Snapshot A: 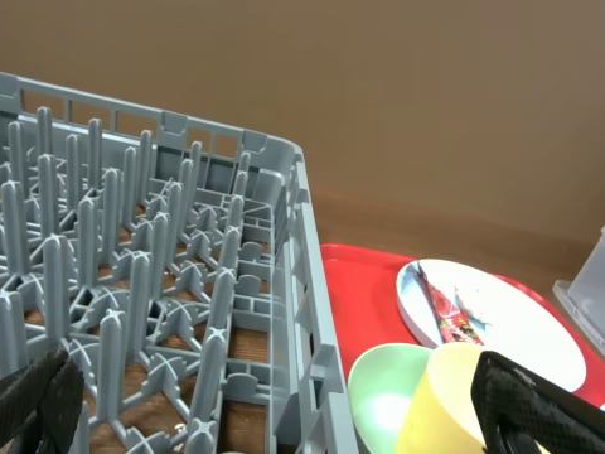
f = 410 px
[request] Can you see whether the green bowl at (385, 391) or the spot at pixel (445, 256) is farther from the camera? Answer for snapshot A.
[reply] That would be the spot at pixel (445, 256).
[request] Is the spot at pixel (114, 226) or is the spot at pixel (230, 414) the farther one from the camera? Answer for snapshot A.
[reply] The farther one is the spot at pixel (114, 226).
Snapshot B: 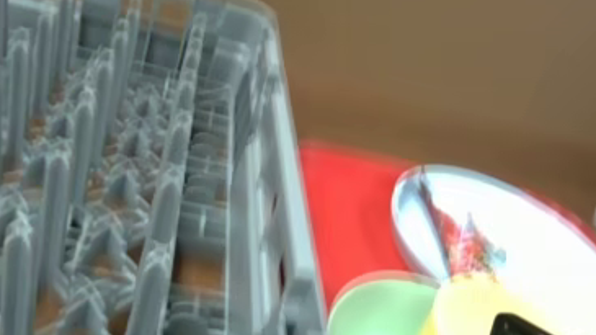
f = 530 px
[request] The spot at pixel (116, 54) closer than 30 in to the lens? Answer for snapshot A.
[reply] Yes
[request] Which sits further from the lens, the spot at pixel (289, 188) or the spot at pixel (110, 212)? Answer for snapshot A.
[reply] The farther one is the spot at pixel (289, 188).
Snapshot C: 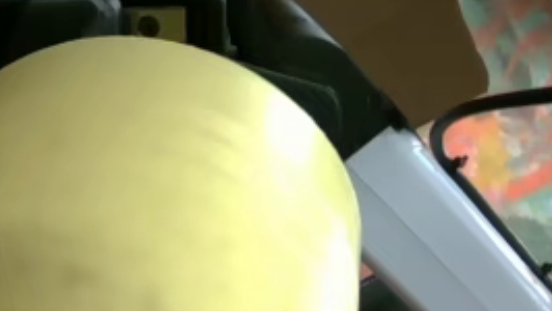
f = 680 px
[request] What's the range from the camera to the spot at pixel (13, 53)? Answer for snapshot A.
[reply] It's 19.8 in away.
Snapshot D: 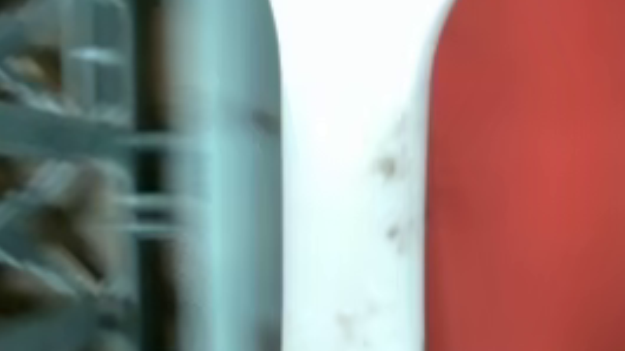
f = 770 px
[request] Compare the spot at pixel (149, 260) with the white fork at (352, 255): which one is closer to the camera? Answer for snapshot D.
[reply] That would be the white fork at (352, 255).
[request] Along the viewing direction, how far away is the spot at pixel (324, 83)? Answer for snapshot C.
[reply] About 10.2 in from the camera.
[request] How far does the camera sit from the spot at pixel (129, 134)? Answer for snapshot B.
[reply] It's about 14.7 in away.
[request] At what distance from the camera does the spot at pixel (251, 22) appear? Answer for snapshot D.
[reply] 6.0 in from the camera.
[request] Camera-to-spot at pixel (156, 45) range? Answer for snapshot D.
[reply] Close to 9.7 in.
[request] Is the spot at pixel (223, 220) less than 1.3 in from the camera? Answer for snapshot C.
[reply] No
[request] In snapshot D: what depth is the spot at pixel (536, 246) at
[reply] About 9.5 in.
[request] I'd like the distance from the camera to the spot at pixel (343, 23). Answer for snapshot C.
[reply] 37.3 in or so.
